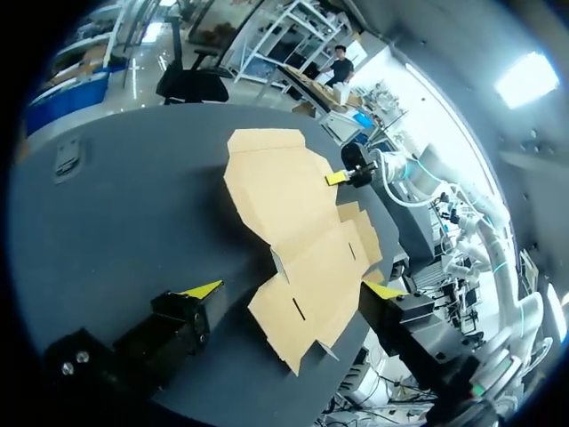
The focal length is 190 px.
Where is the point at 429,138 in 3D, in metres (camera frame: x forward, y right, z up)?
(3.277, 3.300, 1.967)

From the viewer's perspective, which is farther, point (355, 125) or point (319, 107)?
point (355, 125)

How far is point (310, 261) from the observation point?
0.962ft

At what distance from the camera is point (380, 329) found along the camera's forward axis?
79mm

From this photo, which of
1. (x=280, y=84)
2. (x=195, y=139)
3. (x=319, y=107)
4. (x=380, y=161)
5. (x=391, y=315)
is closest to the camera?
(x=391, y=315)

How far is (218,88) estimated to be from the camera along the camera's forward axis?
3.475 feet

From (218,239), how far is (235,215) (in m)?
0.055

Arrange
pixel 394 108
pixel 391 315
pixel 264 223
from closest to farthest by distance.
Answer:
pixel 391 315, pixel 264 223, pixel 394 108

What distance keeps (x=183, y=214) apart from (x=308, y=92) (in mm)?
1478

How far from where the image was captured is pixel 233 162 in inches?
9.54

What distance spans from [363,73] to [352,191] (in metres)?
4.516

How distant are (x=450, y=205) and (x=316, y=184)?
7.022ft

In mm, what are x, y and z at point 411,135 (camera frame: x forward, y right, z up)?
(3528, 2874, 2047)

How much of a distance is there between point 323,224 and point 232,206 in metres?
0.164

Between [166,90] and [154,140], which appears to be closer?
[154,140]

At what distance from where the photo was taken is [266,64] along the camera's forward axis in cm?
218.5

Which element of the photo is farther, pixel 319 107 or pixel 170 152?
pixel 319 107

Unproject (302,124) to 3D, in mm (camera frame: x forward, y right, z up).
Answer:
(680, 41, 385)

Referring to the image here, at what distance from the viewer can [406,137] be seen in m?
3.587

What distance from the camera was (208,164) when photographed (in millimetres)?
317

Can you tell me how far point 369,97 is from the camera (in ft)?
12.160

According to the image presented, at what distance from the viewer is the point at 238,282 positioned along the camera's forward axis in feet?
0.813

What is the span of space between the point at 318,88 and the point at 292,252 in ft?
5.064
